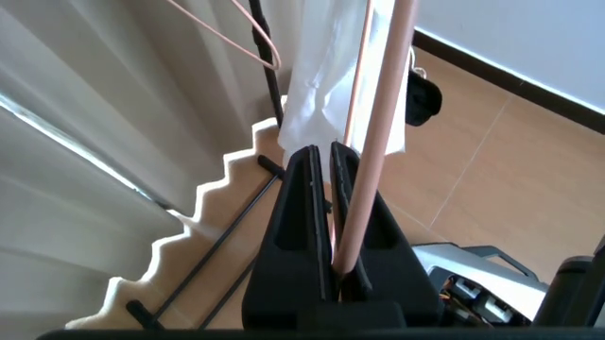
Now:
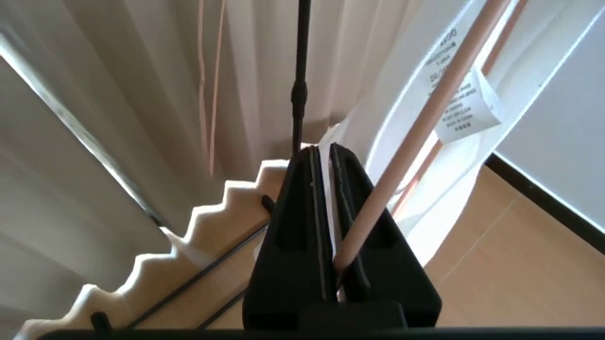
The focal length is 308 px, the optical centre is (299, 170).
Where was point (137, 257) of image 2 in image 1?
[153, 243]
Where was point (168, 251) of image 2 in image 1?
[182, 231]
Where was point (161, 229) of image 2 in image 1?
[169, 212]
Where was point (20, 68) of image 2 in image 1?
out of view
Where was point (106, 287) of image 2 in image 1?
[130, 277]
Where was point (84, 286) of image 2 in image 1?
[110, 280]
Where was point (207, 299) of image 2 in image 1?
[230, 266]
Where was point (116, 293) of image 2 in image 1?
[142, 280]
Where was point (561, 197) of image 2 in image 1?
[555, 89]
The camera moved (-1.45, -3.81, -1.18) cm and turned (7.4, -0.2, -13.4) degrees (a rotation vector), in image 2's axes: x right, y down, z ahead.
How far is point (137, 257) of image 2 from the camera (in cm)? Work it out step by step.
In image 1: (153, 243)
Lens distortion: small
Corrected for the turn = (153, 243) rotated by (-7.4, 0.2, 13.4) degrees = (132, 248)
Disparity in y = 248 - 257 = -9 px, too small to triangulate
Depth by eye ≈ 110.3 cm
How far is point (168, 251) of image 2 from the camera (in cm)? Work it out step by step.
In image 1: (182, 231)
Lens distortion: small
Corrected for the turn = (182, 231) rotated by (-7.4, 0.2, 13.4) degrees = (164, 243)
Disparity in y = 243 - 251 = -8 px, too small to triangulate
Depth by eye ≈ 120.5 cm
